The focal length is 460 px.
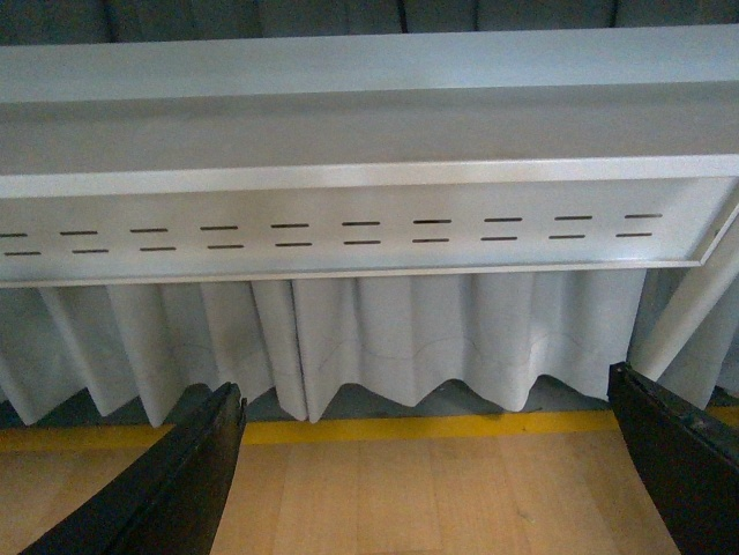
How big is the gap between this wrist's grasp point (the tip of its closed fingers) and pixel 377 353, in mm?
623

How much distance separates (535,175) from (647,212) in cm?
19.3

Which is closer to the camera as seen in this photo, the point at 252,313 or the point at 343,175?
the point at 343,175

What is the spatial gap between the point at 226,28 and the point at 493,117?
0.296m

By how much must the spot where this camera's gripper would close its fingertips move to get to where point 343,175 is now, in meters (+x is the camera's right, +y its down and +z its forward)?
(-0.032, -0.120, 0.318)

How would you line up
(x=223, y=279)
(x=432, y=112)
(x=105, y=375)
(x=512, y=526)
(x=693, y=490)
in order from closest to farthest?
(x=693, y=490)
(x=432, y=112)
(x=223, y=279)
(x=512, y=526)
(x=105, y=375)

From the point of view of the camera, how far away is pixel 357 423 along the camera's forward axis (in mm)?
829

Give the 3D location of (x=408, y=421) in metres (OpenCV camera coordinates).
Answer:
(0.069, 0.250, 0.831)

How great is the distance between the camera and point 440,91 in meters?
0.519

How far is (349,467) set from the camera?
0.754 metres

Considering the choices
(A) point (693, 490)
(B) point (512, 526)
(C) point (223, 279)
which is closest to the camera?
(A) point (693, 490)

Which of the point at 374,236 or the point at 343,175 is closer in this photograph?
the point at 343,175

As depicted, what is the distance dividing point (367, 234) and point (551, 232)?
0.710 feet

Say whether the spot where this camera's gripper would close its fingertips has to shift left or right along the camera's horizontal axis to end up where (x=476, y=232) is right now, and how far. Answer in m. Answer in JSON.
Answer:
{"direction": "right", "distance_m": 0.118}

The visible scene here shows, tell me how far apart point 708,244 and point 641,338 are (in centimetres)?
22.9

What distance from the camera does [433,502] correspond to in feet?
2.276

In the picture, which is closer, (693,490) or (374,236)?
(693,490)

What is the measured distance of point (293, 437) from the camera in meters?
0.806

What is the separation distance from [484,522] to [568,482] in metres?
0.159

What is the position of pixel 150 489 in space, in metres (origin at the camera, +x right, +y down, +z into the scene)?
(-0.033, 0.031, 0.068)

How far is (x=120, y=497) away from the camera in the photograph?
0.221ft

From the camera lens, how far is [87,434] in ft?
2.863

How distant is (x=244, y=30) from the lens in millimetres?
485

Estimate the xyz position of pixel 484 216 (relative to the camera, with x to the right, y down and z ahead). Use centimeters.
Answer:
(13.0, -7.5, 52.3)

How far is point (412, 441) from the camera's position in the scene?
79.6 centimetres

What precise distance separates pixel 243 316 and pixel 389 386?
0.258 m

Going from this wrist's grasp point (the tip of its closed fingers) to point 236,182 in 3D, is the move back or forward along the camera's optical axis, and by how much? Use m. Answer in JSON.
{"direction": "forward", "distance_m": 0.313}
